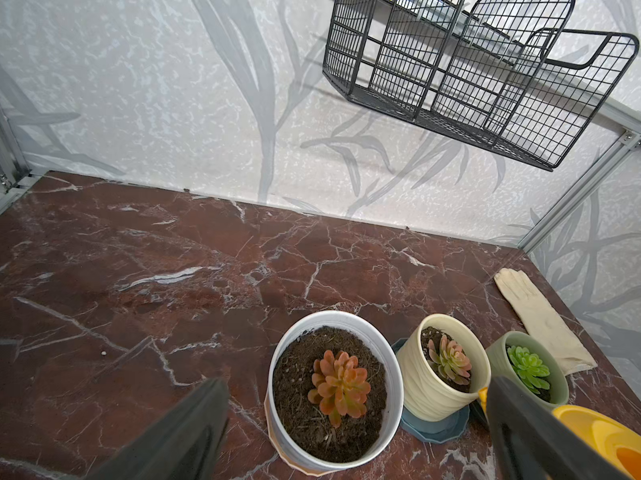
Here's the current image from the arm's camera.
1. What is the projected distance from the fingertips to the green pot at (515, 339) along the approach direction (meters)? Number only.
0.244
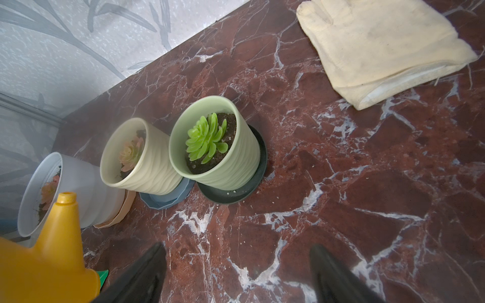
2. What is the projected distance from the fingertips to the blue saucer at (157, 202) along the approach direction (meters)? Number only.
0.187
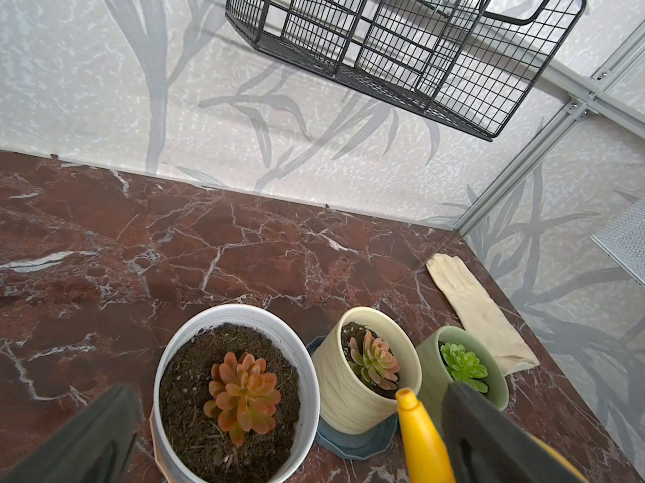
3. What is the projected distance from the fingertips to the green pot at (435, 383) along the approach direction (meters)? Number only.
0.195
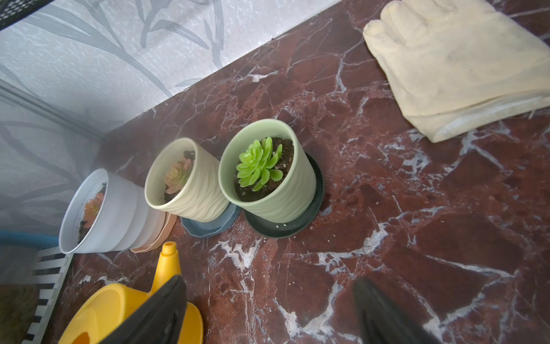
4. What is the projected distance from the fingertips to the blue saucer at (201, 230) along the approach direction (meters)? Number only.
0.196
